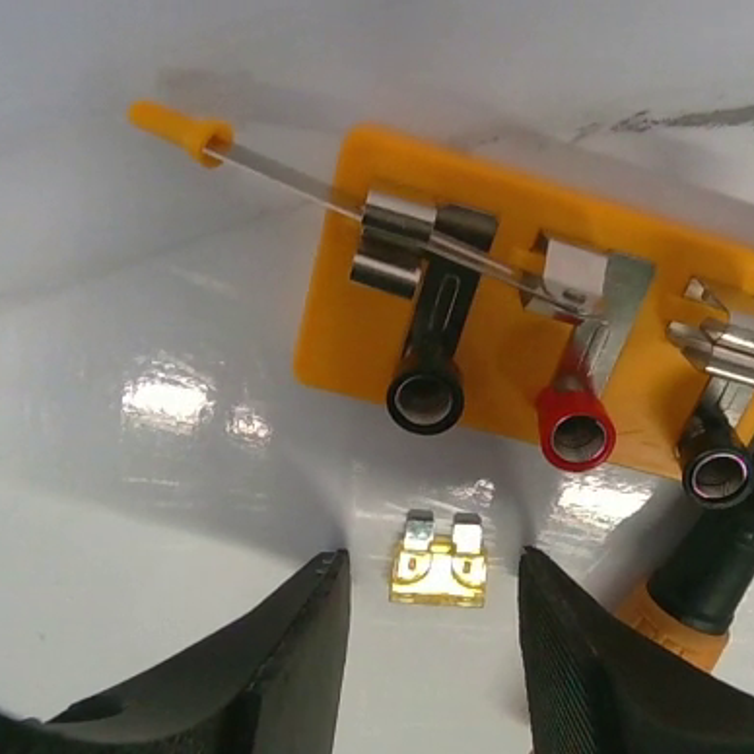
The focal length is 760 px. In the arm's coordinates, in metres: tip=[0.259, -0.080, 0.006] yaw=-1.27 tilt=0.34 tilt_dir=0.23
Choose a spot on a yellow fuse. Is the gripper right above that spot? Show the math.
Yellow fuse: pixel (440, 570)
Going straight down, the gripper lands at: (401, 557)
Offset right in the picture ~ 0.007 m
Offset up in the picture ~ -0.003 m
Picture right, in the arm's axes = (cos(yaw), sin(yaw)) = (cos(-1.27), sin(-1.27)) = (0.296, -0.955)
Picture up, in the arm's axes = (-sin(yaw), cos(yaw)) = (0.955, 0.296)
Move = offset right * picture right + offset up * picture up = 0.007 * (0.296, -0.955) + (-0.003) * (0.955, 0.296) = (-0.001, -0.008) m
New position = tip + move = (0.259, -0.080) + (-0.001, -0.008) = (0.258, -0.088) m
Distance to move = sqrt((-0.001)**2 + (-0.008)**2) = 0.008 m
Lined up (within 0.02 m)? 0.008 < 0.02, so yes
